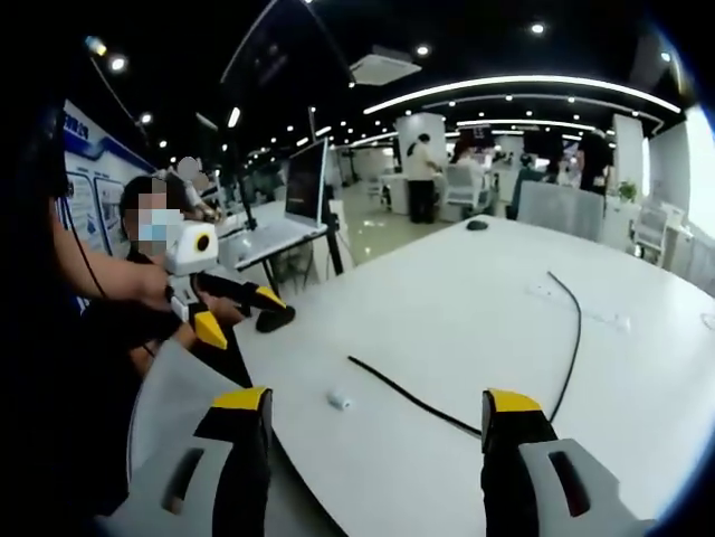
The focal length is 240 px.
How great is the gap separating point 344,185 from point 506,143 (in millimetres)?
4344

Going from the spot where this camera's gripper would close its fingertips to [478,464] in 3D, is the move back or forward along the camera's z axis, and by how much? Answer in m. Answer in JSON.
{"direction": "forward", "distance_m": 0.065}

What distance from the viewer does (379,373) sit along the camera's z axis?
35.3cm

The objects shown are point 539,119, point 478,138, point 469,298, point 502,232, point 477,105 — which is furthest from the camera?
point 477,105

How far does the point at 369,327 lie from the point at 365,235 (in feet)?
10.628

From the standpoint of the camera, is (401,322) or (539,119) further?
(539,119)

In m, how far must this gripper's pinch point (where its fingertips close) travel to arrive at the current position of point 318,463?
0.206

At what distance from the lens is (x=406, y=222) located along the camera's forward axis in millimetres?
3938

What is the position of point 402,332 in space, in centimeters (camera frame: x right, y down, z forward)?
(6.6, 10.2, 43.6)

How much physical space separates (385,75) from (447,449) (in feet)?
12.823

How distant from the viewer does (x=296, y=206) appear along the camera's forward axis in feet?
2.442

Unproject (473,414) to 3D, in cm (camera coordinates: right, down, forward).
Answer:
(14.1, 18.2, 25.7)

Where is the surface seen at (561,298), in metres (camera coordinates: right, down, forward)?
(0.461, 0.046, 0.424)

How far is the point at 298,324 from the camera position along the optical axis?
0.501 meters

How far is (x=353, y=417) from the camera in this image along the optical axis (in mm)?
286

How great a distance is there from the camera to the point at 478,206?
280.2cm

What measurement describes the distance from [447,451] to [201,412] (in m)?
0.314

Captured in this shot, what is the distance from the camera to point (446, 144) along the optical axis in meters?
5.043

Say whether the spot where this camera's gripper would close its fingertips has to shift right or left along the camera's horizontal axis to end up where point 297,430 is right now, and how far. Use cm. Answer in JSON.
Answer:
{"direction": "left", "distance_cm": 10.3}

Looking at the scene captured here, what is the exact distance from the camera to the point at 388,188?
14.266 feet

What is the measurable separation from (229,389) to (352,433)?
211 millimetres

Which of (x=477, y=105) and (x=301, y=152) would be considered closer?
(x=301, y=152)

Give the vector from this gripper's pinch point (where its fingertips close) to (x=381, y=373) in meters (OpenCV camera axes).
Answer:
(0.017, 0.088, 0.231)

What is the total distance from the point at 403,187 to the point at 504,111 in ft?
12.851

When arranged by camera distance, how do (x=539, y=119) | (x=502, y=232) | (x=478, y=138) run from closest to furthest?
(x=502, y=232) < (x=478, y=138) < (x=539, y=119)

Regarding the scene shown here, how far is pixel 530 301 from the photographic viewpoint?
0.442 metres

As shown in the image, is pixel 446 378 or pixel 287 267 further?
pixel 287 267
